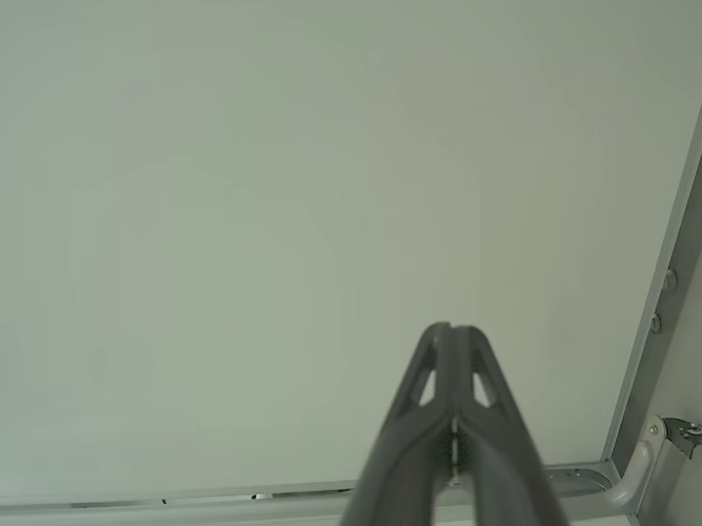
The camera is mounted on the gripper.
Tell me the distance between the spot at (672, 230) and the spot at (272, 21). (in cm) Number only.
59.8
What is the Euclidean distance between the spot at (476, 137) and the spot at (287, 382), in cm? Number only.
47.7
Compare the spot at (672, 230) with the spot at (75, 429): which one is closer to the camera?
spot at (672, 230)
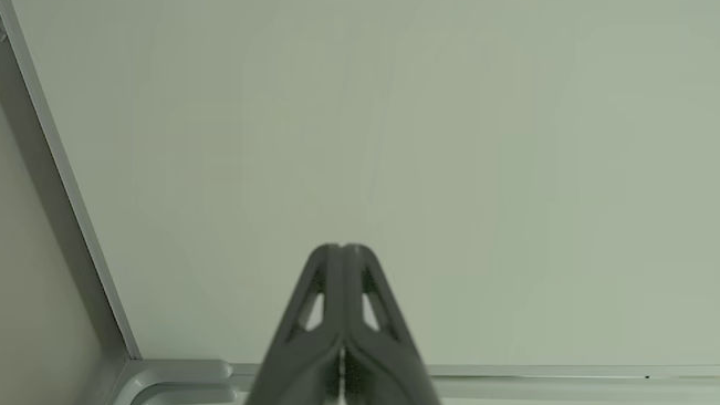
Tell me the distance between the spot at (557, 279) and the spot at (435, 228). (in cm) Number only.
19.3
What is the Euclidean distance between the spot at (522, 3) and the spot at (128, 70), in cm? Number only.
45.4
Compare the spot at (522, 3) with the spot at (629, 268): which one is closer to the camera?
spot at (522, 3)
